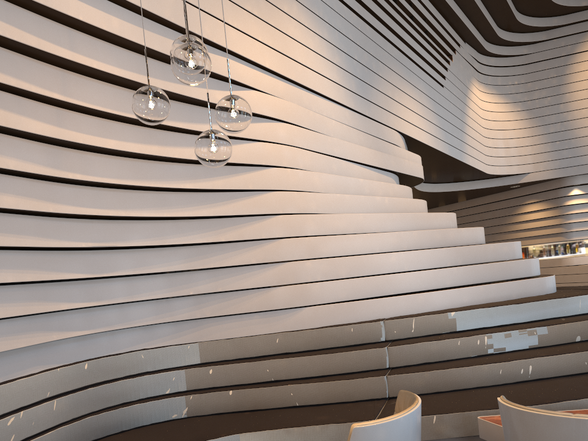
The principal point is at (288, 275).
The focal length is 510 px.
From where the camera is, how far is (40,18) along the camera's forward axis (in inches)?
95.3

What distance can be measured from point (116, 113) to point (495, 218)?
1083 cm

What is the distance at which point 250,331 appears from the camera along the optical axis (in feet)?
12.6

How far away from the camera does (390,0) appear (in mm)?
6124

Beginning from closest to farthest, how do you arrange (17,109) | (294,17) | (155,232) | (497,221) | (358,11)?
(17,109) → (155,232) → (294,17) → (358,11) → (497,221)

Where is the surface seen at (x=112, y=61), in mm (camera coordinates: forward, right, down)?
(2761, -959, -1164)

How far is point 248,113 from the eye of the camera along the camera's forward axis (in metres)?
2.25

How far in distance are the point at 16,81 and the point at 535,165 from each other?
10051 mm

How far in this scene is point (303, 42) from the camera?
4.24 metres

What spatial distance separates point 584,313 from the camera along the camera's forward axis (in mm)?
4358

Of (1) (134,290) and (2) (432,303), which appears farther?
(2) (432,303)

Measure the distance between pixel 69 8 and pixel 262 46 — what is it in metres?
1.58

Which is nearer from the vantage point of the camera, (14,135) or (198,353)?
(14,135)

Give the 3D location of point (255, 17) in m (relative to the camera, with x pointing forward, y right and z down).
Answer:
(3.68, -0.24, -1.88)

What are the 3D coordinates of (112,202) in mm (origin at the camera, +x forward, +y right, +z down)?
(3096, -1075, -442)

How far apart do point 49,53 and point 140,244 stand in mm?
1243

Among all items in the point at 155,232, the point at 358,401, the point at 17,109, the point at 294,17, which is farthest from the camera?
the point at 294,17

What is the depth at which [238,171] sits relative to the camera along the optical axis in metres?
3.65

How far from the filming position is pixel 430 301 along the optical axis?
421 centimetres

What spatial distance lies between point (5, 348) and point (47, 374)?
16.2 inches

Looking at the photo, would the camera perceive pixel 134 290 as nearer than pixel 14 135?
No

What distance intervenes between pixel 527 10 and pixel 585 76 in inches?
68.7

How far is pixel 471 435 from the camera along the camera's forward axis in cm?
320
